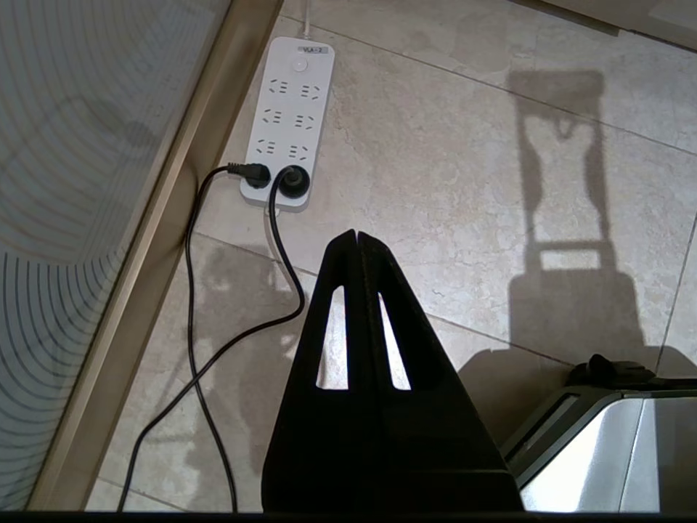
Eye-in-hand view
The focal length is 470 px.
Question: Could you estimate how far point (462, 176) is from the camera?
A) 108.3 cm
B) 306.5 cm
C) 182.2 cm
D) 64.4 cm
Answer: D)

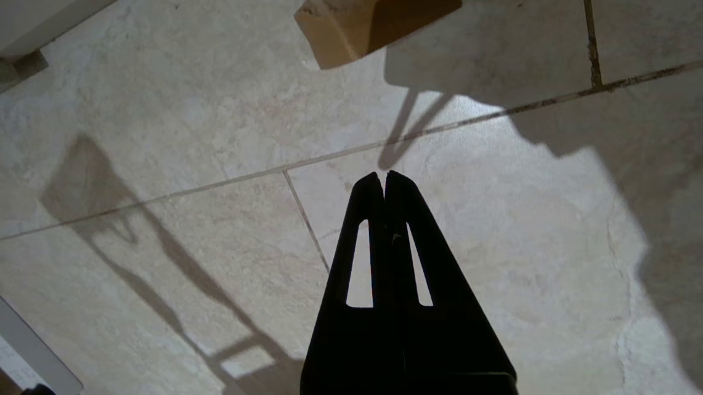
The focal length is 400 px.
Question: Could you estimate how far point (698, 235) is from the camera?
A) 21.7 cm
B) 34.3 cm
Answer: A)

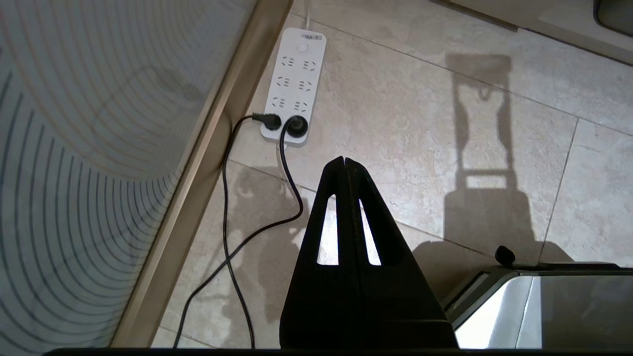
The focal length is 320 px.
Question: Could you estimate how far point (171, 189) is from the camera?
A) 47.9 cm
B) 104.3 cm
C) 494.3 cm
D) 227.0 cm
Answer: A)

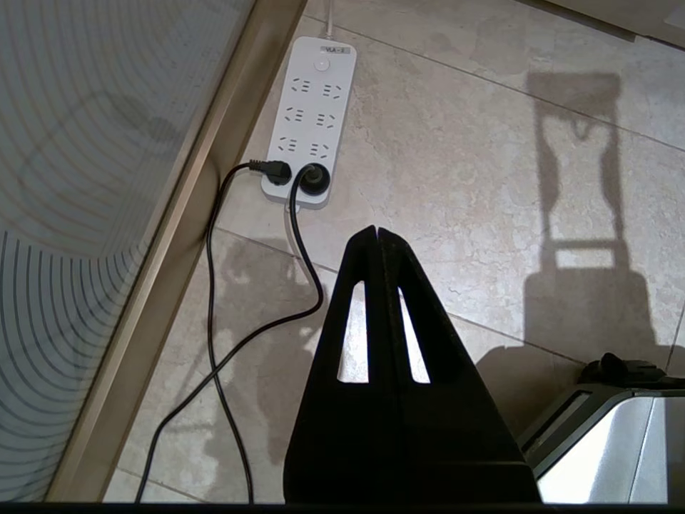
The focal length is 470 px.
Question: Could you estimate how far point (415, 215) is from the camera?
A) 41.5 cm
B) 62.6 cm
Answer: B)

